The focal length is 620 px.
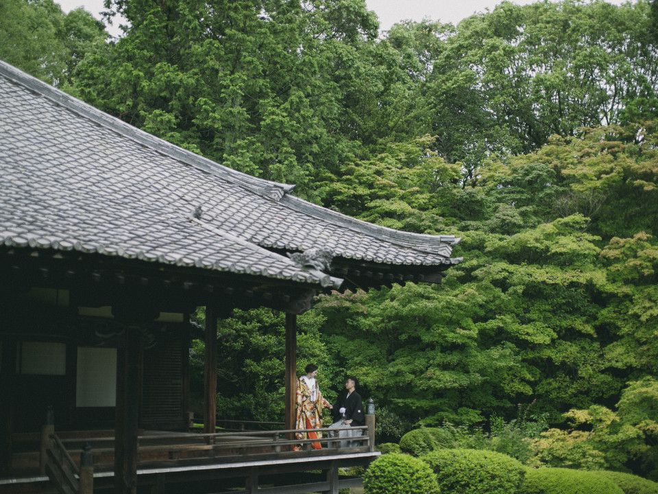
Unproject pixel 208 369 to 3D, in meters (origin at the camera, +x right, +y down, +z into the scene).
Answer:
(-1.66, 1.69, 8.58)

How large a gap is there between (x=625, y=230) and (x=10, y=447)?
1605cm

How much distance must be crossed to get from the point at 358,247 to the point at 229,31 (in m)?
13.9

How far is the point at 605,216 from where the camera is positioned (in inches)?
713

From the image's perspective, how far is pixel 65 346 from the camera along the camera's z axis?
27.5 ft

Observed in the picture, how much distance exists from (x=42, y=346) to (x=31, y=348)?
138 mm

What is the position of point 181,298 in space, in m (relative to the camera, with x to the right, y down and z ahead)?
(-1.59, 0.55, 6.76)

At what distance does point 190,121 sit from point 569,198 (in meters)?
12.6

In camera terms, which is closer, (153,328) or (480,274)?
(153,328)

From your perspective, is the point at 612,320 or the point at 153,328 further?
the point at 612,320

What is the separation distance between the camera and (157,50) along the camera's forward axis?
21110 mm

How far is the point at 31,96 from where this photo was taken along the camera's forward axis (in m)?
10.0

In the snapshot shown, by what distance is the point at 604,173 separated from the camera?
1794 cm

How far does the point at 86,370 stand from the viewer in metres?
8.58

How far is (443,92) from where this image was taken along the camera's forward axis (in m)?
25.7

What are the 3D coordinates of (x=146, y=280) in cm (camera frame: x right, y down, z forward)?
(-176, 33, 600)

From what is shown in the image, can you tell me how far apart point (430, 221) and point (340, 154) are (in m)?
5.58

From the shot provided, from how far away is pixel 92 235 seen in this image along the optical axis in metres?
5.81

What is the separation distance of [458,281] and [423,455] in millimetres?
7772

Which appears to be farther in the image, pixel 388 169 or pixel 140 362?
pixel 388 169

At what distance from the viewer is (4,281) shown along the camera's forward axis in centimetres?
589

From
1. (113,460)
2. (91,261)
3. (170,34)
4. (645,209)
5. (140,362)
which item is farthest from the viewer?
(170,34)

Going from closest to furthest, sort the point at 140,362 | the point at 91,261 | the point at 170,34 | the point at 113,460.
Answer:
the point at 91,261, the point at 113,460, the point at 140,362, the point at 170,34
